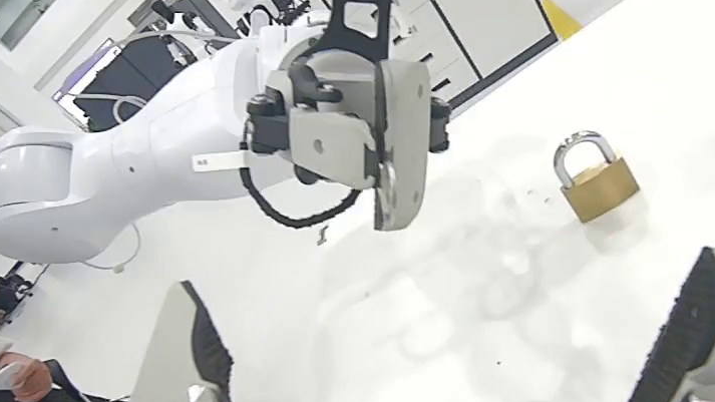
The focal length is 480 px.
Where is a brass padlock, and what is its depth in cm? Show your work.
Pixel: (602, 190)
Edge pixels: (561, 191), (619, 156)
Apparent size = √((619 - 561)² + (191 - 156)²) = 68 px
True size ≈ 4.3 cm
Distance from the camera = focal length · true size / apparent size = 480 · 4.3 / 68 = 30.4 cm
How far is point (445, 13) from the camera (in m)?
1.878
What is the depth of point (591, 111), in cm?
42.3
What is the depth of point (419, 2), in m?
1.851
